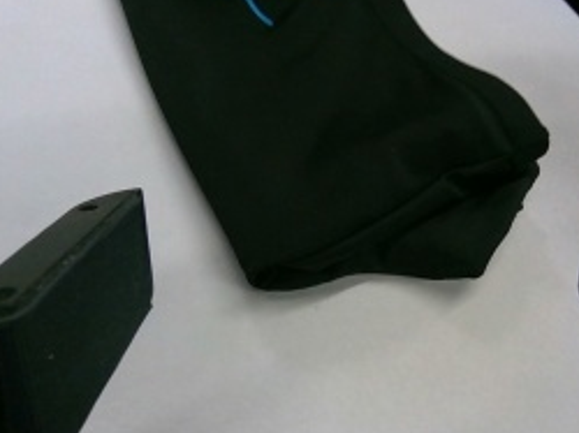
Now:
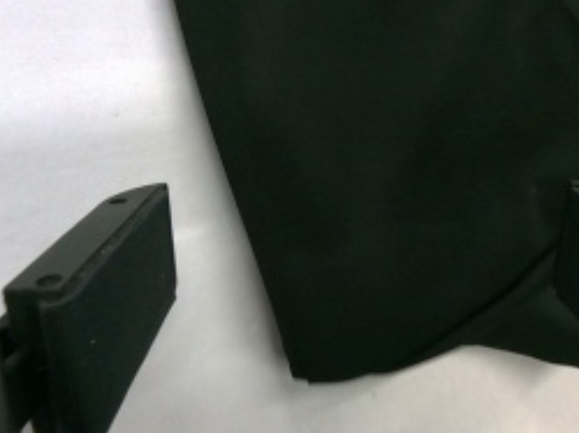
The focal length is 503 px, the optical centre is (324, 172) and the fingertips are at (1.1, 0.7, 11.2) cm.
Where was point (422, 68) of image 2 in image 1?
[315, 98]
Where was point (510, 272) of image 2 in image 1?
[390, 201]
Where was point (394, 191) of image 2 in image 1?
[302, 165]
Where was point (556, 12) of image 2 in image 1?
[404, 55]
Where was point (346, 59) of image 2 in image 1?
[262, 98]
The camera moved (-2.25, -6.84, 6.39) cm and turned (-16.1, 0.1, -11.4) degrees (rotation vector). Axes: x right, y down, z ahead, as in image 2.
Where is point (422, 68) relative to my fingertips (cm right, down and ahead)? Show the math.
Same point in image 1: (315, 98)
Lens distortion: small
Corrected for the turn = (315, 98) rotated by (16.1, -0.1, 11.4) degrees = (344, -56)
Parallax in y = -56 - 68 = -124 px
Pixels from centre = -56 - 172 = -228 px
Depth = (focal length × move down - pixels from centre × move ahead) / parallax = (503 × (-6.84) - (-228) × 6.39) / (-124) = (-3440.52 - (-1456.92)) / (-124) = -1983.6 / (-124) = 16.0 cm
Right of the camera = (x - centre x) × depth / focal length = (422 - 324) × 16.0 / 503 = 3.1 cm
Down from the camera = (y - centre y) × depth / focal length = (68 - 172) × 16.0 / 503 = -3.3 cm
Offset = (right, down, depth) - fingertips = (3.1, -3.3, 16.0) - (1.1, 0.7, 11.2) = (2.0, -4.0, 4.8) cm
If I closed now, would that point be between the fingertips? no
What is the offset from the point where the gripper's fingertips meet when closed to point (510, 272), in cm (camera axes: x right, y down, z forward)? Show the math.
Same point in image 1: (390, 201)
Lens distortion: small
Corrected for the turn = (390, 201) rotated by (16.1, -0.1, 11.4) degrees = (398, 72)
Parallax in y = 72 - 272 = -200 px
Pixels from centre = 72 - 172 = -100 px
Depth = (focal length × move down - pixels from centre × move ahead) / parallax = (503 × (-6.84) - (-100) × 6.39) / (-200) = (-3440.52 - (-639)) / (-200) = -2801.52 / (-200) = 14.0 cm
Right of the camera = (x - centre x) × depth / focal length = (510 - 324) × 14.0 / 503 = 5.2 cm
Down from the camera = (y - centre y) × depth / focal length = (272 - 172) × 14.0 / 503 = 2.8 cm
Offset = (right, down, depth) - fingertips = (5.2, 2.8, 14.0) - (1.1, 0.7, 11.2) = (4.1, 2.1, 2.8) cm
If I closed now, would that point be between the fingertips? no
